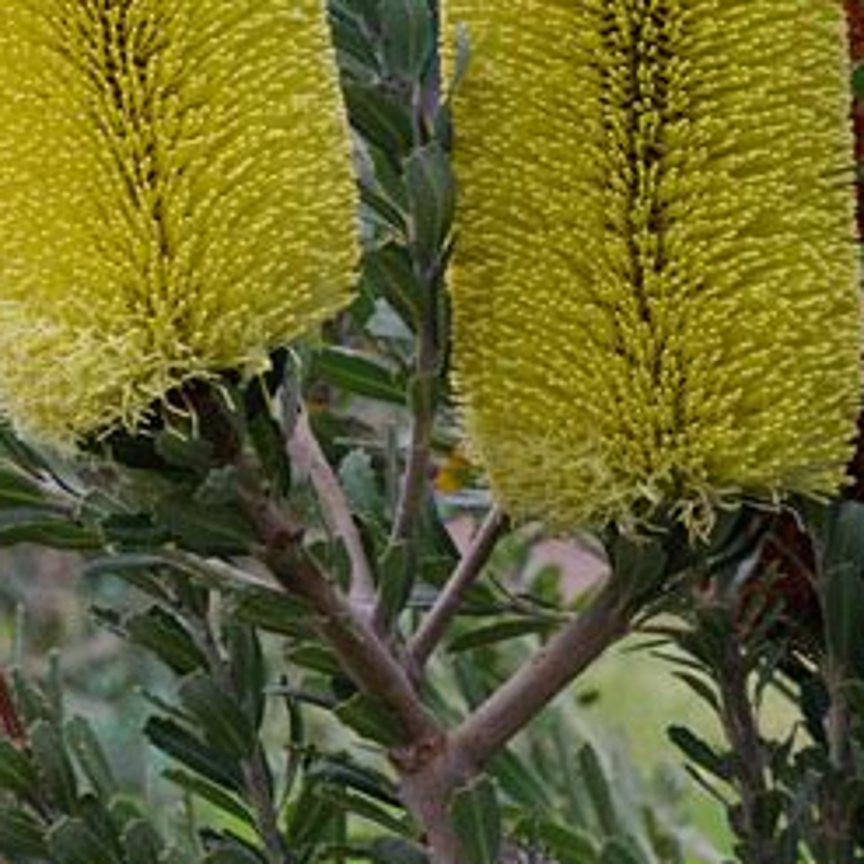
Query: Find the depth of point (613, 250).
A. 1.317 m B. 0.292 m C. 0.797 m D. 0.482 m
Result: C
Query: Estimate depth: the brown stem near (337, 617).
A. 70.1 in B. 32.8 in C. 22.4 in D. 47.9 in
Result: B
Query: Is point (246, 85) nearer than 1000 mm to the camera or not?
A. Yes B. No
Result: A
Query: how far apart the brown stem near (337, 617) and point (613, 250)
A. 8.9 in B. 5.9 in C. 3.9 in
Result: C
